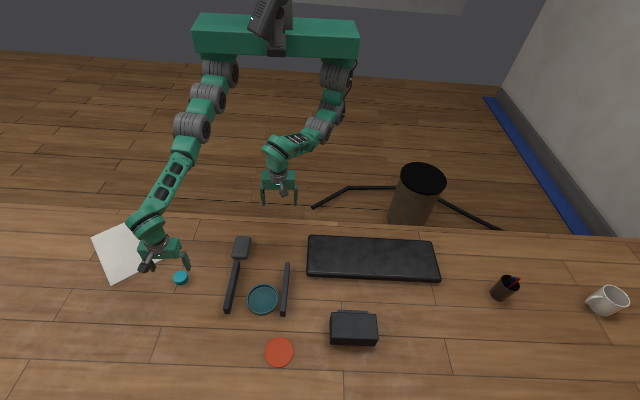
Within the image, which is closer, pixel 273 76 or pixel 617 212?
pixel 617 212

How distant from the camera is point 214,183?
102.91 inches

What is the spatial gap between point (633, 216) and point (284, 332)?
2.652m

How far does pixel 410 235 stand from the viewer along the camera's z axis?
1.419m

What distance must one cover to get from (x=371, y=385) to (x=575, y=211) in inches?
104.44

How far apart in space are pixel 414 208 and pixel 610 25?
223.8 cm

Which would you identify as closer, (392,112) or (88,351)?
(88,351)

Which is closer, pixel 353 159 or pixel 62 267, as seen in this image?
pixel 62 267

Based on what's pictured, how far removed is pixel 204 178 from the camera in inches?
104.18

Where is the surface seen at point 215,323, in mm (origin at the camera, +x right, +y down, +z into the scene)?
(-370, 437, 1097)

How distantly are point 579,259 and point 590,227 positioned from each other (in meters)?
1.521

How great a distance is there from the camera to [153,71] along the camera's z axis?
3.847 meters

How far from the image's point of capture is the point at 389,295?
1212 mm

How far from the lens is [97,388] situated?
94.3 centimetres

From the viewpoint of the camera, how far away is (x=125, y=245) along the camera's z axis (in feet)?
4.188

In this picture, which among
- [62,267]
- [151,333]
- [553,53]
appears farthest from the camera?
[553,53]

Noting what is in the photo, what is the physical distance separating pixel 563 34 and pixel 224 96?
3428mm

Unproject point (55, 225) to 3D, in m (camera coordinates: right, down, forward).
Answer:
(-1.135, 0.109, 1.329)

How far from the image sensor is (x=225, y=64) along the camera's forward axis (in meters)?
1.198

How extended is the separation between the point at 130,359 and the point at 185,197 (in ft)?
5.402

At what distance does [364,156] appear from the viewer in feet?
9.810

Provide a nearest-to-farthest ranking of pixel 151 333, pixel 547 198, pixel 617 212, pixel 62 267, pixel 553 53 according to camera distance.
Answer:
pixel 151 333 → pixel 62 267 → pixel 617 212 → pixel 547 198 → pixel 553 53

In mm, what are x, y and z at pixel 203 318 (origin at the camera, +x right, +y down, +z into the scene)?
(-416, 423, 1106)
